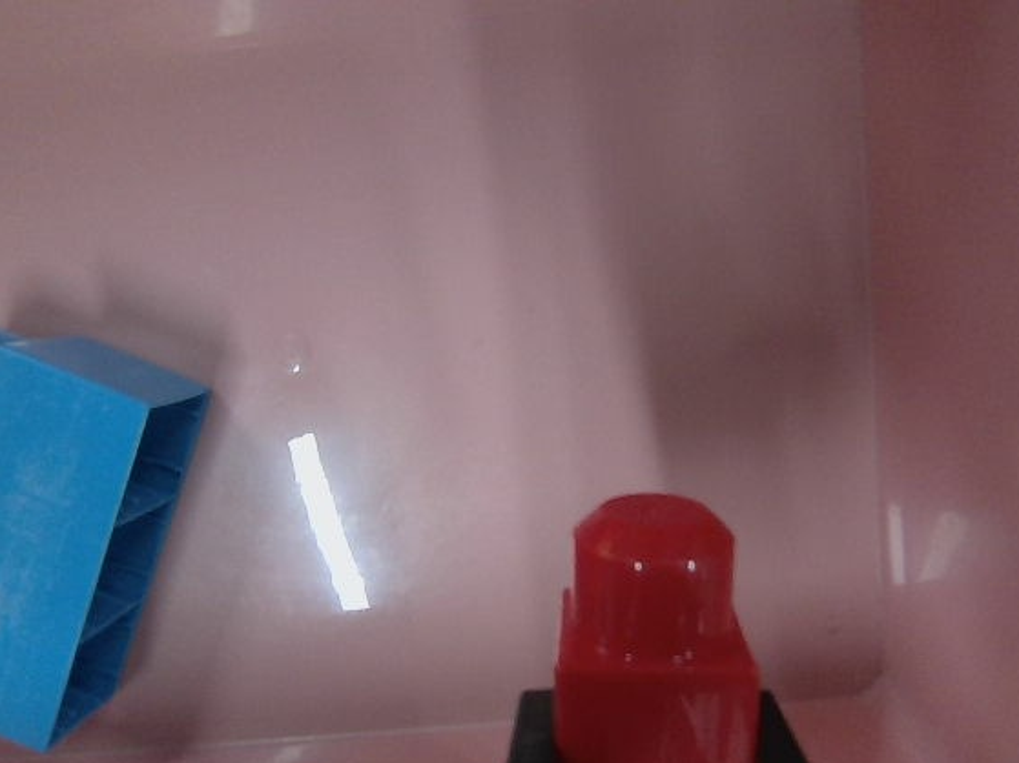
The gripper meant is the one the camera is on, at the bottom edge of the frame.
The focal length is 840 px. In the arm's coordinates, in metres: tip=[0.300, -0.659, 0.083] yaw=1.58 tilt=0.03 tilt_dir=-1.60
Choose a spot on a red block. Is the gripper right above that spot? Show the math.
Red block: at (655, 672)
Where the gripper would land: (647, 747)
Gap right in the picture ~ 0.000 m
Gap up in the picture ~ 0.025 m
Picture right, in the arm's axes = (cos(yaw), sin(yaw)) = (cos(1.58), sin(1.58)) = (-0.009, 1.000)
Picture up, in the arm's axes = (-sin(yaw), cos(yaw)) = (-1.000, -0.009)
Move = gap right * picture right + gap up * picture up = 0.000 * (-0.009, 1.000) + 0.025 * (-1.000, -0.009) = (-0.025, 0.000) m
Goal = tip + move = (0.300, -0.659) + (-0.025, 0.000) = (0.275, -0.659) m
Distance to move = sqrt((-0.025)**2 + 0.000**2) = 0.025 m
Lined up (within 0.02 m)? 0.025 >= 0.02, so no
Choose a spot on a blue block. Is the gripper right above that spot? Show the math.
Blue block: at (95, 423)
Where the gripper would land: (647, 747)
Gap right in the picture ~ -0.124 m
Gap up in the picture ~ 0.060 m
Picture right, in the arm's axes = (cos(yaw), sin(yaw)) = (cos(1.58), sin(1.58)) = (-0.009, 1.000)
Picture up, in the arm's axes = (-sin(yaw), cos(yaw)) = (-1.000, -0.009)
Move = gap right * picture right + gap up * picture up = -0.124 * (-0.009, 1.000) + 0.060 * (-1.000, -0.009) = (-0.059, -0.125) m
Goal = tip + move = (0.300, -0.659) + (-0.059, -0.125) = (0.241, -0.784) m
Distance to move = sqrt((-0.059)**2 + (-0.125)**2) = 0.138 m
Lined up (within 0.02 m)? 0.138 >= 0.02, so no
